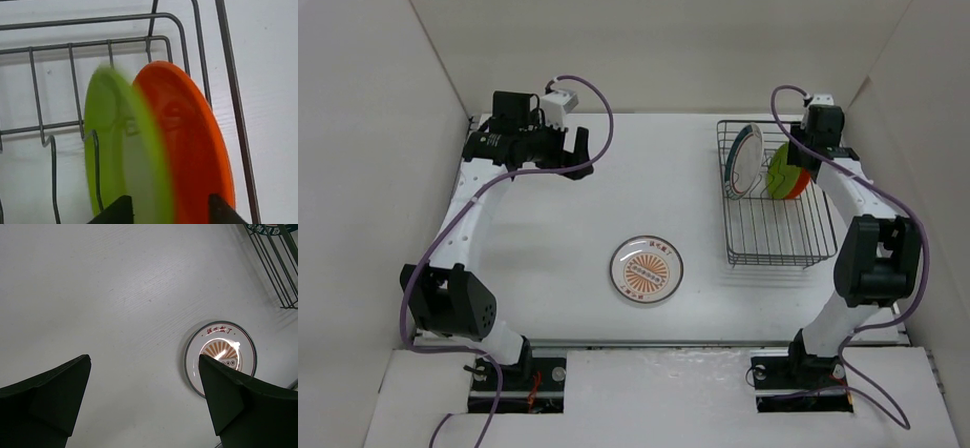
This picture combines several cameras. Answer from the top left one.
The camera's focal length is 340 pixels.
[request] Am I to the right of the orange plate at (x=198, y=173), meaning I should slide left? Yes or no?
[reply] no
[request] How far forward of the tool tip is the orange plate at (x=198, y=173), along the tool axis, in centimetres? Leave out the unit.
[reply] 2
